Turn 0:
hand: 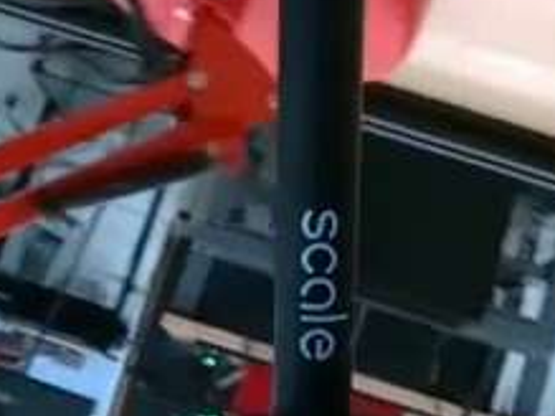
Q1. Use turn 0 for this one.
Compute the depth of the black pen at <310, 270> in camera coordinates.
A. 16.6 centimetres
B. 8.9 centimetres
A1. B.

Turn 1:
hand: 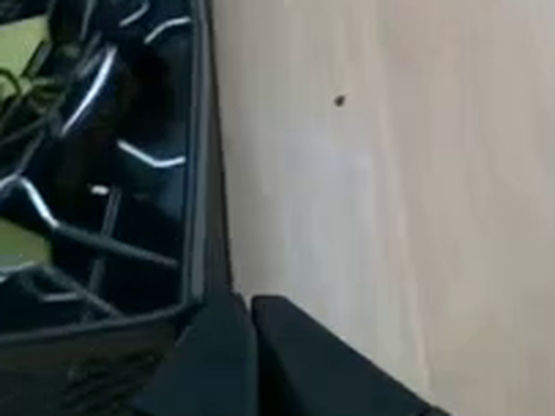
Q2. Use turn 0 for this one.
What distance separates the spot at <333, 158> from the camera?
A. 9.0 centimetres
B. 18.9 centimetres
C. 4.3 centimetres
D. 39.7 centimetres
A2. A.

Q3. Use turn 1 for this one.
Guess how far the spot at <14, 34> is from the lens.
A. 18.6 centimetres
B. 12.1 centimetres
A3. A.

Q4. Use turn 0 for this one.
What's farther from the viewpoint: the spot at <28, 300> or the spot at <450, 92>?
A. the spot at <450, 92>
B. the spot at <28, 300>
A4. B.

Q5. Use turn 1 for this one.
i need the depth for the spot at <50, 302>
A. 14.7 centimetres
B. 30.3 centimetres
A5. A.

